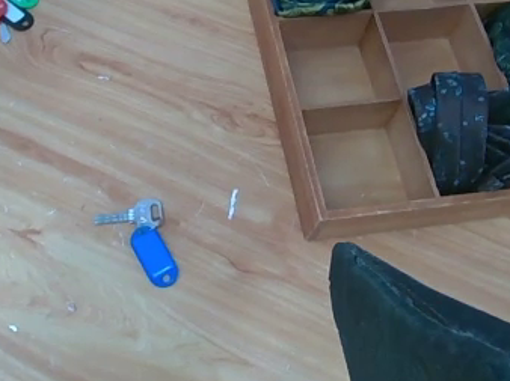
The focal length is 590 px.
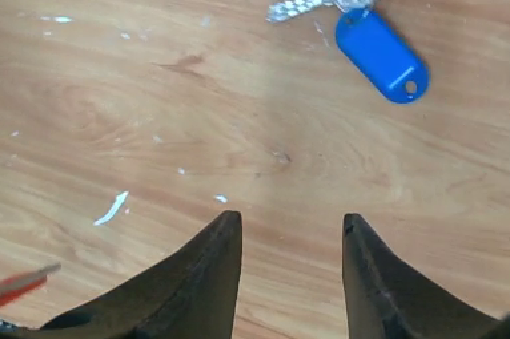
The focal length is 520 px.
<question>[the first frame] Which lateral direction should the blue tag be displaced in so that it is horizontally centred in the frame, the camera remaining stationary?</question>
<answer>right</answer>
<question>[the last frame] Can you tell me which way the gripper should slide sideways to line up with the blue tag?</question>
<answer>right</answer>
